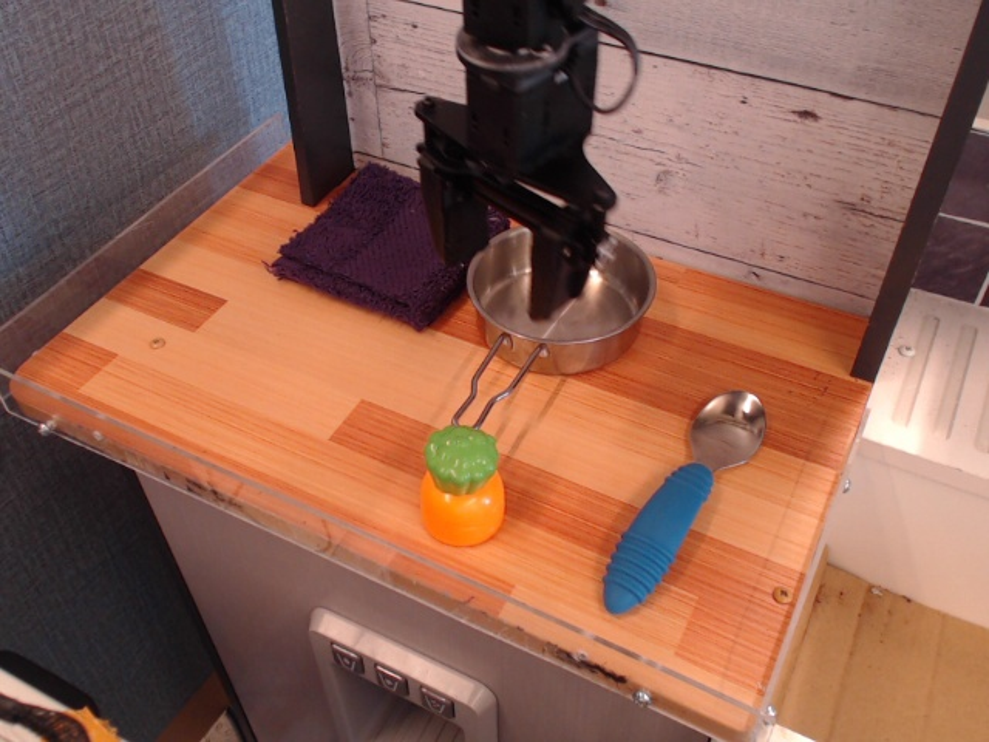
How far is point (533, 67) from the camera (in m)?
0.33
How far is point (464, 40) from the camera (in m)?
0.34
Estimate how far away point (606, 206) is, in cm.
34.7
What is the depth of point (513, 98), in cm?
33.8
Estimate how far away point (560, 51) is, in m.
0.33
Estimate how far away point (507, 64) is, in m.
0.33
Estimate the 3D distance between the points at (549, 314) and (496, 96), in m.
0.09
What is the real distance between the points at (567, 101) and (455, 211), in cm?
7.7
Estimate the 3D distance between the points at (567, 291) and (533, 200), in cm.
4.4
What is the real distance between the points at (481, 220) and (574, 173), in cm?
8.0
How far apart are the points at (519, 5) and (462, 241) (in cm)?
13.1
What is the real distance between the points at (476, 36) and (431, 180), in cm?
7.7
